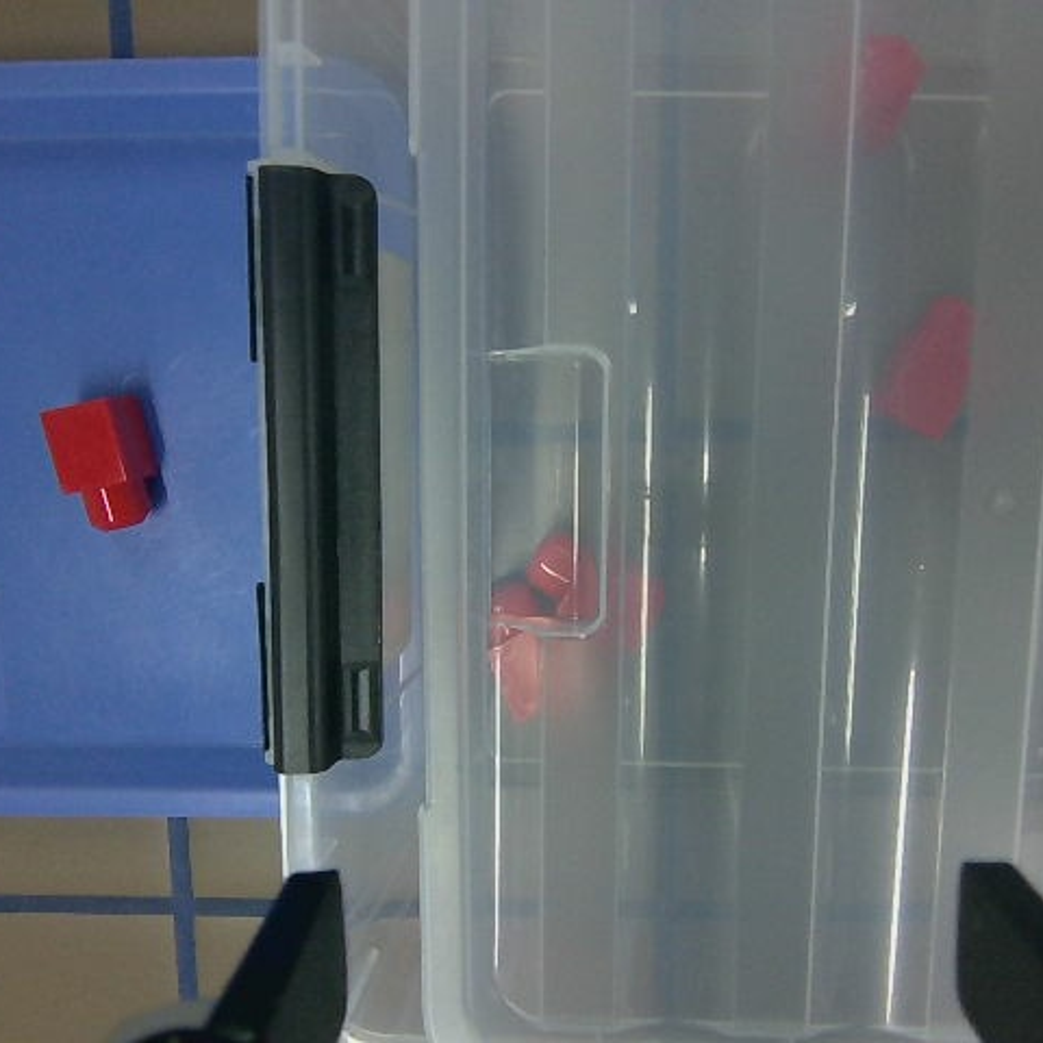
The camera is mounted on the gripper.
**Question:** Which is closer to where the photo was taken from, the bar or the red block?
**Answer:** the bar

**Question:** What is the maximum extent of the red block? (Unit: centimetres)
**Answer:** 5.8 centimeters

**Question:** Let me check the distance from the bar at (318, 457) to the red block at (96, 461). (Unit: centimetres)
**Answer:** 19.4 centimeters

